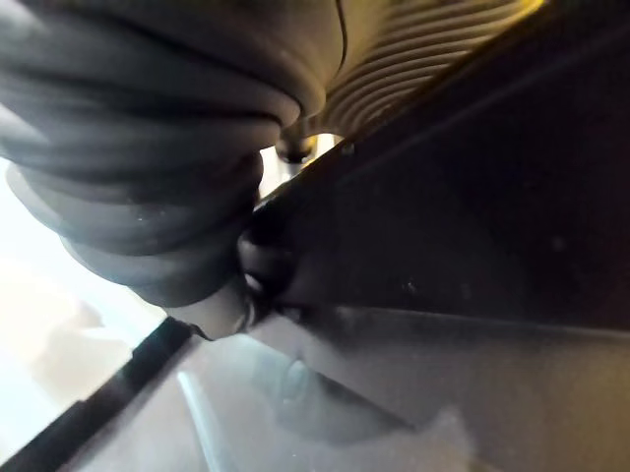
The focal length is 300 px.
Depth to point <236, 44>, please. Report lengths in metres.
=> 0.046
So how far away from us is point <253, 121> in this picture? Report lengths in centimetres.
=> 5.9
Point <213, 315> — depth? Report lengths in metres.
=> 0.082
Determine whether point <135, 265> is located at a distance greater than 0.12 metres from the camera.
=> no
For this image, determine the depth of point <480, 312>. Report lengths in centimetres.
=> 6.0
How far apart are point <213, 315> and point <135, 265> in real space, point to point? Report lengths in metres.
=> 0.026
